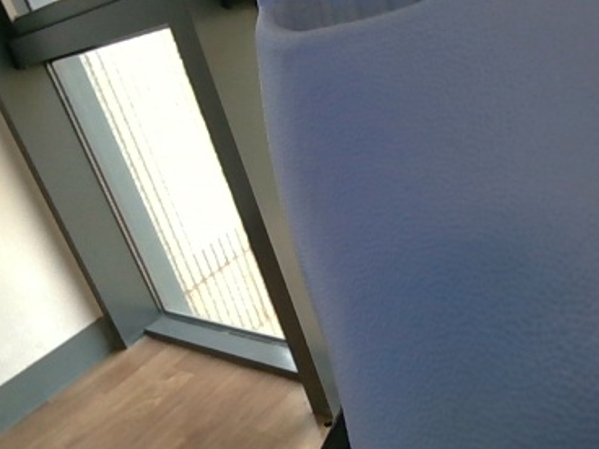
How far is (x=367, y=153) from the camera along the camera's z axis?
0.236 feet

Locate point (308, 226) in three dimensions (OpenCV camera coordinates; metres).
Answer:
(0.001, 0.000, 0.077)

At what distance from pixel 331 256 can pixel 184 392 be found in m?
1.309

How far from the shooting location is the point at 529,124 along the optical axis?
0.066 metres

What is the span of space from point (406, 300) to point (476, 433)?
0.052ft

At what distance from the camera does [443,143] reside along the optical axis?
0.226 feet

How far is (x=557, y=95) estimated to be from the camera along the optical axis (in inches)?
2.60

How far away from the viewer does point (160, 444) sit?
1163 millimetres

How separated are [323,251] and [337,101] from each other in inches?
0.67

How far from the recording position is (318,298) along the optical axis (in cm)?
7.9

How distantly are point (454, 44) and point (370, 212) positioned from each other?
20 millimetres

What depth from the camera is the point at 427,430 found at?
2.67 inches

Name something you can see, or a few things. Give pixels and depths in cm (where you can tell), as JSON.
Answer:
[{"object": "pale blue-white slide sandal sole", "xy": [580, 292], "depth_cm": 6.3}, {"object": "glazed door", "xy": [173, 194]}]

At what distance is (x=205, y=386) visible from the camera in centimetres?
132.5

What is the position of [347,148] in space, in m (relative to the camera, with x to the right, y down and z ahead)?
(0.005, -0.008, 0.073)
